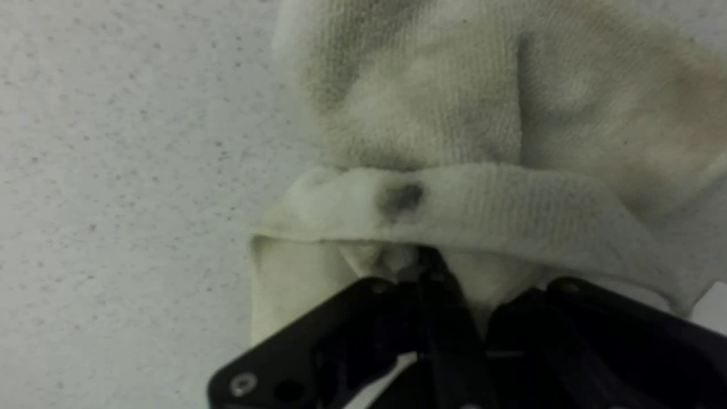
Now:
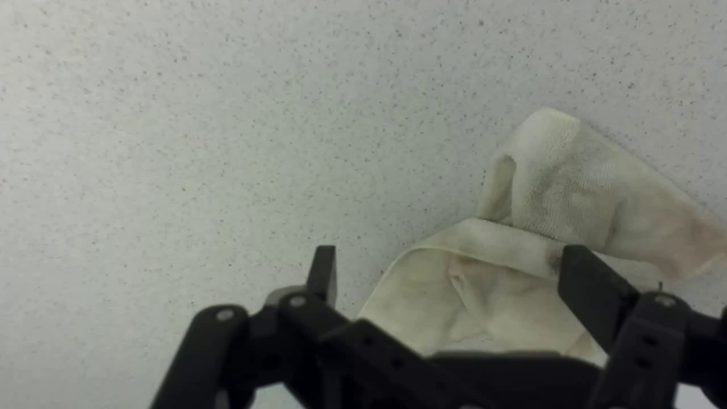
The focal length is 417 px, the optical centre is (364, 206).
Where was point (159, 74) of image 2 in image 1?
out of view
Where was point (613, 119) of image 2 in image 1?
out of view
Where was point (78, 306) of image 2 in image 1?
out of view
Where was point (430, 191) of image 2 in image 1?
[143, 75]
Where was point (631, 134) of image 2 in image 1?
out of view
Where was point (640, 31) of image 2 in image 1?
out of view
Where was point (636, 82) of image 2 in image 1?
out of view
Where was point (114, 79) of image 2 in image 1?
out of view
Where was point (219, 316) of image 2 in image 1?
on the gripper
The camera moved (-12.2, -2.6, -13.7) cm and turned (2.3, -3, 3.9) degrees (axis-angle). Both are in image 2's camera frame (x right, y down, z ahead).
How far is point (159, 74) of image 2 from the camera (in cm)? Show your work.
Match in image 1: out of view, so can't triangulate
Depth ≈ 26.8 cm
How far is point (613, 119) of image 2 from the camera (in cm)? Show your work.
Match in image 1: out of view, so can't triangulate
Depth ≈ 26.4 cm
